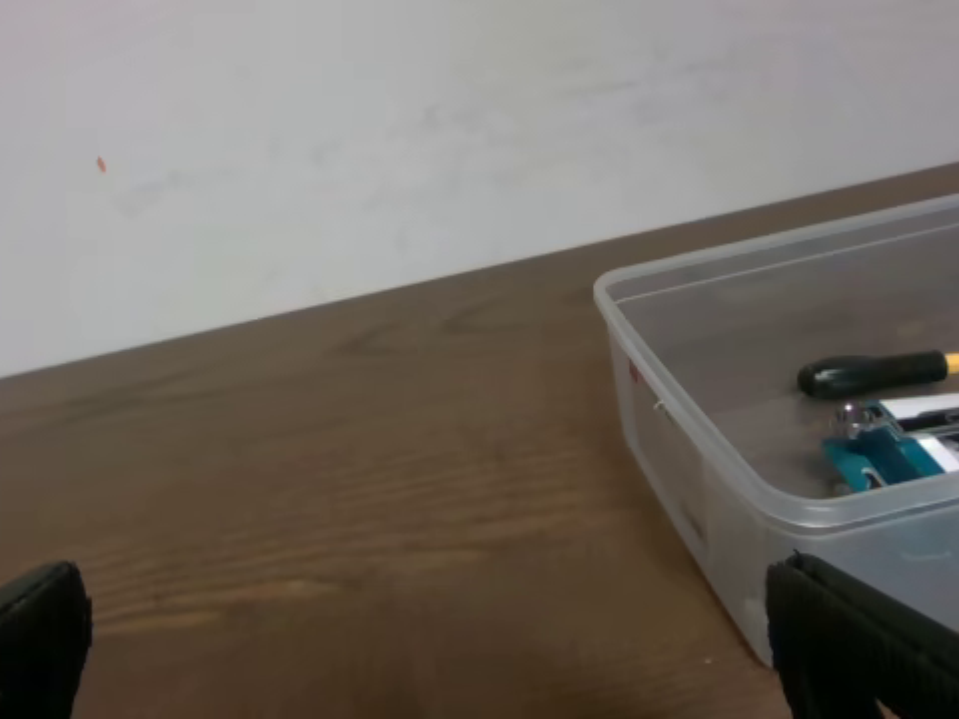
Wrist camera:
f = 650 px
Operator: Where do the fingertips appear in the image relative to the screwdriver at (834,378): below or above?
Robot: below
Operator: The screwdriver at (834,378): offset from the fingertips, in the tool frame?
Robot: right: 21.7 cm / down: 9.9 cm / forward: 25.5 cm
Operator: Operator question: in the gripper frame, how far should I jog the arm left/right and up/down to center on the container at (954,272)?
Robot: right: 28.7 cm / down: 4.4 cm
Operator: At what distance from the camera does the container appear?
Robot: 36.7 cm
